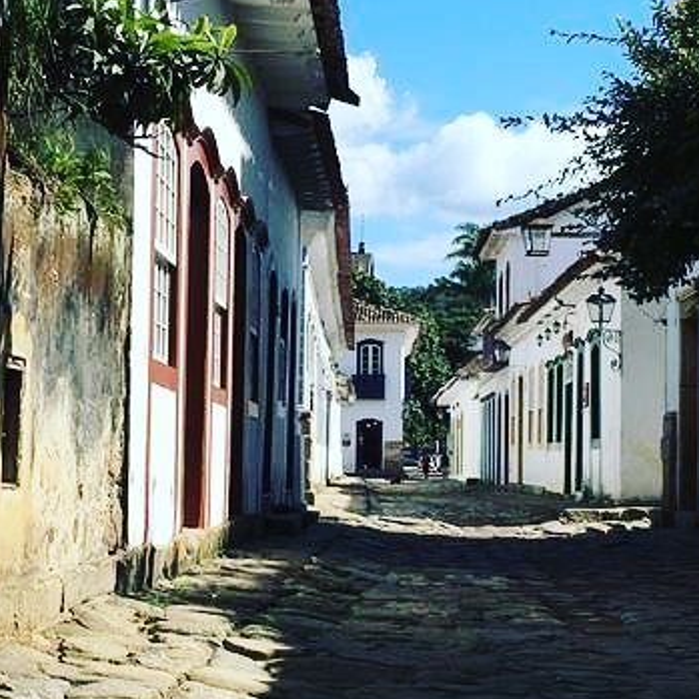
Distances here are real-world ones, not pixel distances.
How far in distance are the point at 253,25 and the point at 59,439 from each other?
21.5 ft

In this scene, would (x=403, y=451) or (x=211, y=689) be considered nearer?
(x=211, y=689)

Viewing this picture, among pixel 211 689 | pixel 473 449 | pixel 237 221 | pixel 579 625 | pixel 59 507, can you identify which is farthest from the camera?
pixel 473 449

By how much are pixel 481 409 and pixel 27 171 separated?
1964 inches

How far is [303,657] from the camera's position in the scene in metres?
7.50

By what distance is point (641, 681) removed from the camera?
7.15 metres

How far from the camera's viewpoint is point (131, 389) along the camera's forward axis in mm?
9144

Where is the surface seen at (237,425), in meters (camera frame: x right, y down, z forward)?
(-0.94, 0.64, 14.29)

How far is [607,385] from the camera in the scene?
27.7 metres

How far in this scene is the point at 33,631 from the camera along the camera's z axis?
6.86 metres

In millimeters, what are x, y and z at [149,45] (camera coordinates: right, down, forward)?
(-859, -1304, 7355)

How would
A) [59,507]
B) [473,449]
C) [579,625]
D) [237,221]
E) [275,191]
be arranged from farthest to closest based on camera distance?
[473,449], [275,191], [237,221], [579,625], [59,507]

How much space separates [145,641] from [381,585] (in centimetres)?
426

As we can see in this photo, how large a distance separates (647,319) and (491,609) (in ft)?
53.6

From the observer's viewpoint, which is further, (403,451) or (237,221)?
(403,451)

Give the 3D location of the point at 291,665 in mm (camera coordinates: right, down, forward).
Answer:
(-246, 1339, 7234)

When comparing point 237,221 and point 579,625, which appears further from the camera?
point 237,221

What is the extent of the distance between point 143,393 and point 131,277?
764 millimetres

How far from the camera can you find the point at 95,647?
6.94 meters

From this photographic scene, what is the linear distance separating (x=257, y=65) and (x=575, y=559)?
5.00 meters

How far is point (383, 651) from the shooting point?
7.88 m

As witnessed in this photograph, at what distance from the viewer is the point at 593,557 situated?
14.9m

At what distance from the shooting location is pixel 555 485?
35257 millimetres
